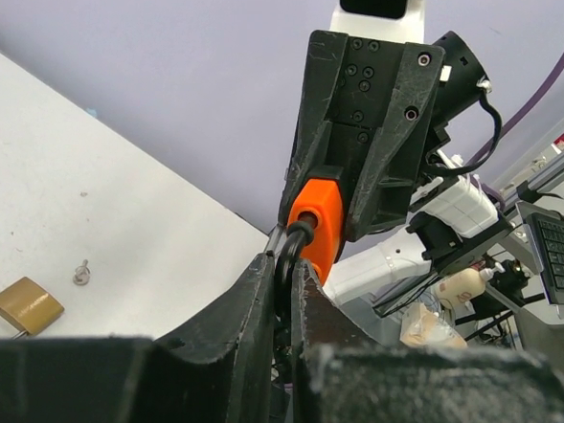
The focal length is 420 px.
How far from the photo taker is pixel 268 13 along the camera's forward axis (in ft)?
2.269

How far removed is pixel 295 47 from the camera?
71.0 centimetres

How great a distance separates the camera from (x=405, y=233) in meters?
0.593

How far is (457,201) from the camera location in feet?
1.462

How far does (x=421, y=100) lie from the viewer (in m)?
0.213

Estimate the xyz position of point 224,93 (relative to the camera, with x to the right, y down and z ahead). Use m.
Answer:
(-0.107, -0.221, 0.786)

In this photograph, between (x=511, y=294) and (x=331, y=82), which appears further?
(x=511, y=294)

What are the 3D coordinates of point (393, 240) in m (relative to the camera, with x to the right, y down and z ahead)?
(0.161, 0.042, 0.593)

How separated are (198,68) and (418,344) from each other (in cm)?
71.7

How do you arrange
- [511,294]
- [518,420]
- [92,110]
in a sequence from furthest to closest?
[511,294], [92,110], [518,420]

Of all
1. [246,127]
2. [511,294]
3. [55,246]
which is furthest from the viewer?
[511,294]

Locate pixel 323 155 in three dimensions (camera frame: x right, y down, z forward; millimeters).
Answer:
(21, -29, 213)

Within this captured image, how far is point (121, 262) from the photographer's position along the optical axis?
2.118 feet

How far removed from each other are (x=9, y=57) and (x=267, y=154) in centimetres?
55.4

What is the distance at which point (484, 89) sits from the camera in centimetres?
29.3

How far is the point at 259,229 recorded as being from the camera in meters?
0.929

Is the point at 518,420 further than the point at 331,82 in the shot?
No

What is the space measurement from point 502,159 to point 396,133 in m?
0.666

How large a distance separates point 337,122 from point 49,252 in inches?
20.19

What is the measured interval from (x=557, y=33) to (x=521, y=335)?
1.952 metres

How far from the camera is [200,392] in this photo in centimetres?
4.8

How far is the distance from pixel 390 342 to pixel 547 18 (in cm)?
65.1

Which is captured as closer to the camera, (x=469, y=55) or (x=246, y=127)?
(x=469, y=55)
